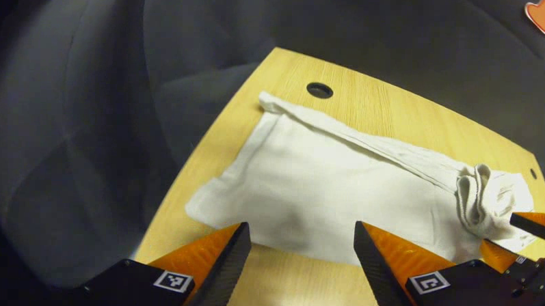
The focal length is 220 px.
The spot at (253, 208): more than 0.5 m from the lens or not? (yes/no)
Answer:
No.
Let me check the distance from the spot at (455, 28) to the spot at (294, 247). Answer in a sentence.
Answer:
The distance of the spot at (455, 28) from the spot at (294, 247) is about 0.53 m.
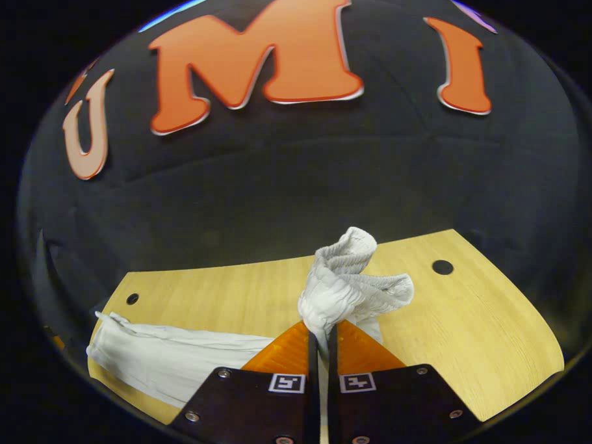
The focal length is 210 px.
The spot at (380, 350): more than 0.21 m from the lens or not? (yes/no)
Answer:
No.
Let me check the distance from the spot at (322, 118) to the spot at (329, 328). Answer in a sentence.
Answer:
The distance of the spot at (322, 118) from the spot at (329, 328) is about 0.33 m.
